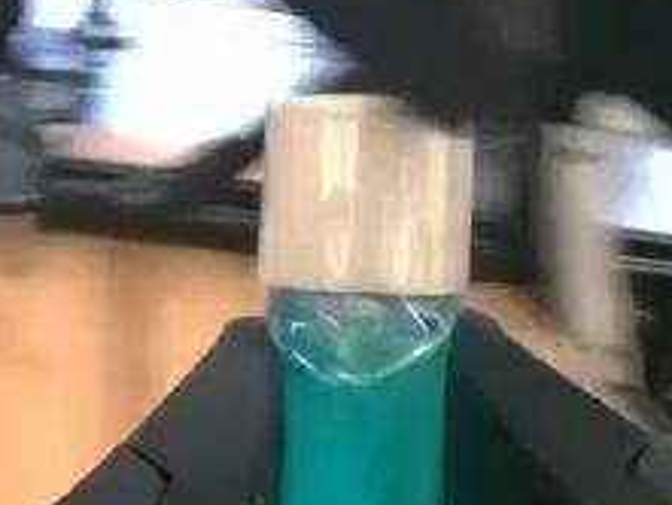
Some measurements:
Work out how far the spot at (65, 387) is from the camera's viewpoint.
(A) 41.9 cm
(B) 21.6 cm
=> (A) 41.9 cm
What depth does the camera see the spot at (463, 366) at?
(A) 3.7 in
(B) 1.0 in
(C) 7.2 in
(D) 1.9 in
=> (A) 3.7 in
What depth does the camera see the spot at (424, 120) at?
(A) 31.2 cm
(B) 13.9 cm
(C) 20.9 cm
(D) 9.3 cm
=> (D) 9.3 cm
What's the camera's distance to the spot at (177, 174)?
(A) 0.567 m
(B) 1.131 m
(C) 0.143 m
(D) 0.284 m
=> (A) 0.567 m
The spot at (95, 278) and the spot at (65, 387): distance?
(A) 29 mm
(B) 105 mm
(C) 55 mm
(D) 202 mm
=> (B) 105 mm
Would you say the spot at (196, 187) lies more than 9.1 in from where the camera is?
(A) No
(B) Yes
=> (B) Yes
